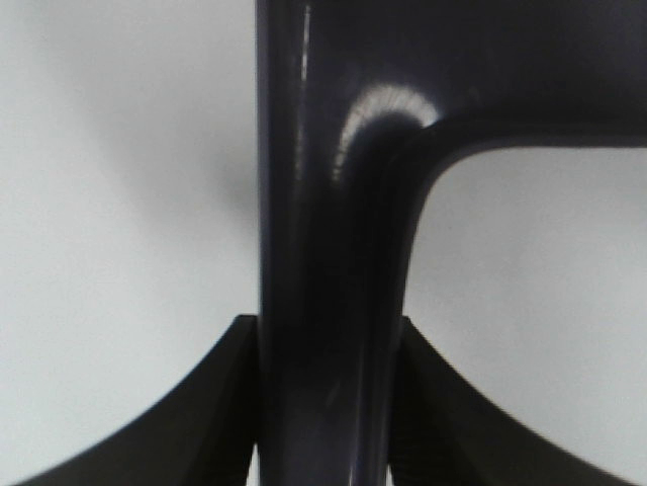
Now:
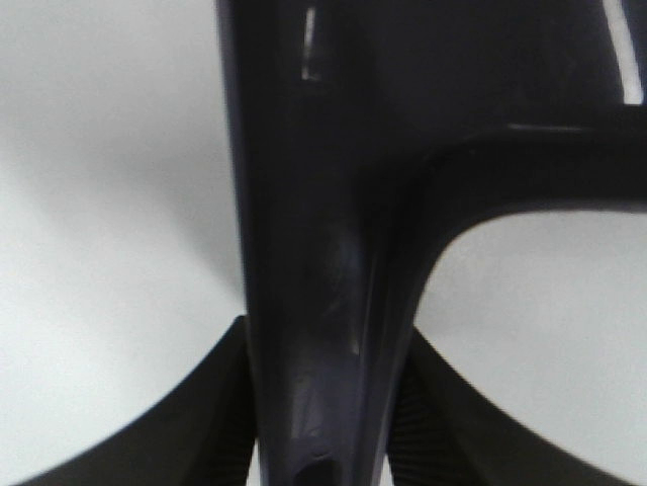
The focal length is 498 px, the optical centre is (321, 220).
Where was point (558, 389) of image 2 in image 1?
[629, 319]
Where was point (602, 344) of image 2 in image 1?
out of view
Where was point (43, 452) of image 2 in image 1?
[118, 390]
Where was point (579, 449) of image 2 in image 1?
[642, 394]
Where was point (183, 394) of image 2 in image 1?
on the gripper
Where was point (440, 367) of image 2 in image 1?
on the gripper
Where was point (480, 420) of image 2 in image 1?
on the gripper
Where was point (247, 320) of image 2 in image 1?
on the gripper
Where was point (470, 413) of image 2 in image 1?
on the gripper
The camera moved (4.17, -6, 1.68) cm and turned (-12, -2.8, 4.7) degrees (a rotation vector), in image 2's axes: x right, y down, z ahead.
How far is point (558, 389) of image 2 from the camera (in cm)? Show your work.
In image 1: (629, 319)
Lens distortion: small
With the camera's turn undone = (629, 319) rotated by (12, 2.8, -4.7) degrees = (662, 188)
Disparity in y = 188 − 389 = -201 px
Pixels from centre = 188 − 220 = -32 px
Depth = (focal length × move down − pixels from centre × move ahead) / disparity = (498 × (-6) − (-32) × 1.68) / (-201) = (-2988 − (-53.76)) / (-201) = -2934.24 / (-201) = 14.6 cm
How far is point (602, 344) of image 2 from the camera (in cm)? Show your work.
In image 1: out of view, so can't triangulate
Depth by eye ≈ 13.5 cm
